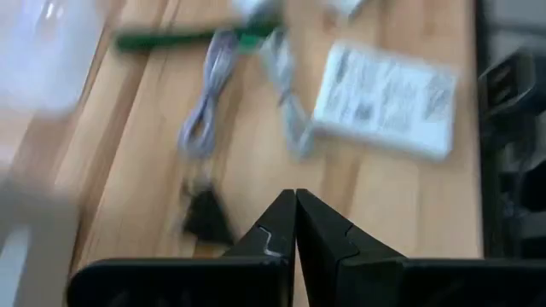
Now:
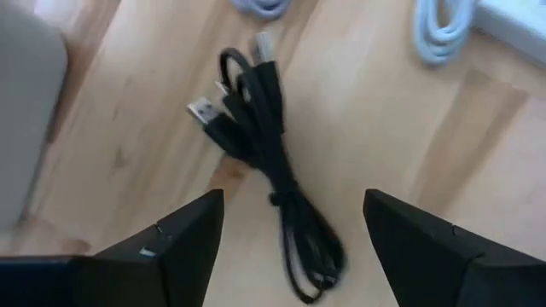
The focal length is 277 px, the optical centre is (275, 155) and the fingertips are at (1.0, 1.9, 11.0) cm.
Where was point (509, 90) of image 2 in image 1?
[350, 160]
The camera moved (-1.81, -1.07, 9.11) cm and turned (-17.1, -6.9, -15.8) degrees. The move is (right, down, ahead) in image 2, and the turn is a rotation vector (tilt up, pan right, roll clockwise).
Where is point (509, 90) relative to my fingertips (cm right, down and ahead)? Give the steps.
In image 1: (350, 160)
Lens distortion: small
With the camera's turn undone = (350, 160) rotated by (17.1, 6.9, 15.8) degrees = (397, 102)
Parallax in x = 397 − 509 = -112 px
Pixels from centre = 397 − 275 = 122 px
Depth = (focal length × move right − pixels from centre × move ahead) ÷ parallax = (277 × (-1.81) − 122 × 9.11) ÷ (-112) = (-501.37 − 1111.42) ÷ (-112) = -1612.79 ÷ (-112) = 14.4 cm
Right of the camera ≈ 12.4 cm
Down from the camera ≈ -3.4 cm
Offset = (right, down, depth) − fingertips = (12.4, -3.4, 14.4) − (1.0, 1.9, 11.0) = (11.4, -5.3, 3.4) cm
Between the fingers? no
